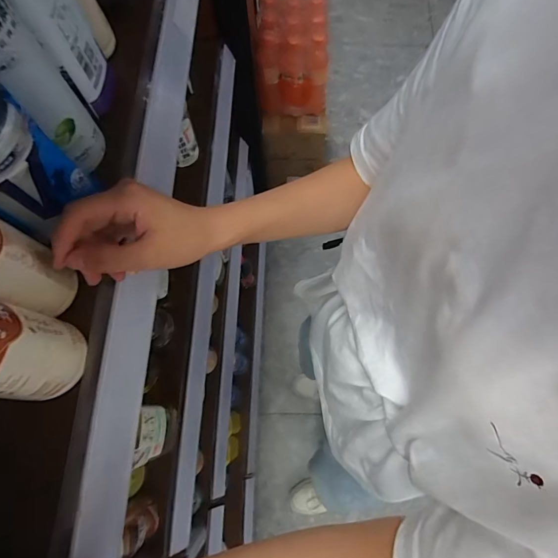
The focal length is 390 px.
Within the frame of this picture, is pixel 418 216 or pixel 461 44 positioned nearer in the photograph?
pixel 461 44

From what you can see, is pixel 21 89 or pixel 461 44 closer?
pixel 461 44

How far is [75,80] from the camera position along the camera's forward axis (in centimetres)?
33.3

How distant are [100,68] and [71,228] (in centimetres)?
17.7

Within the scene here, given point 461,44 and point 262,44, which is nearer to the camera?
point 461,44

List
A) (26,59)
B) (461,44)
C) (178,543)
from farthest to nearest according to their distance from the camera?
(178,543) > (26,59) > (461,44)

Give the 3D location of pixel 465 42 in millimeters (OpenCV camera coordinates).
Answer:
(111, -141, 224)

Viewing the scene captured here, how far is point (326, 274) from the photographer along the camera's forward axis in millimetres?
573

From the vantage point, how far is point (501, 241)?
21.4 centimetres

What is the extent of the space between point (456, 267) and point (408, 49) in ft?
6.20

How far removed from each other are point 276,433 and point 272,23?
119.7 centimetres

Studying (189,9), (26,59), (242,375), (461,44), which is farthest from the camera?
(242,375)

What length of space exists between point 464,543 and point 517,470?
59mm

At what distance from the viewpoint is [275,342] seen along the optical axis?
4.522ft

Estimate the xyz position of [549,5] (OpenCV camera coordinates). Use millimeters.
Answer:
(135, -136, 185)

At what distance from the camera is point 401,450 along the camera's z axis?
348mm

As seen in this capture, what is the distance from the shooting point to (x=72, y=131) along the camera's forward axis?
317 millimetres

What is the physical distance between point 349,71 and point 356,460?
1.69 m

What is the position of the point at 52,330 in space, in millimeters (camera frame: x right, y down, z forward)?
(-153, 35, 274)

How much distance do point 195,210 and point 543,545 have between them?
1.040ft

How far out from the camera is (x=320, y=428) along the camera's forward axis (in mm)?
1342

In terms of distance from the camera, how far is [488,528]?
0.756ft

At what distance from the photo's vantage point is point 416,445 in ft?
1.05
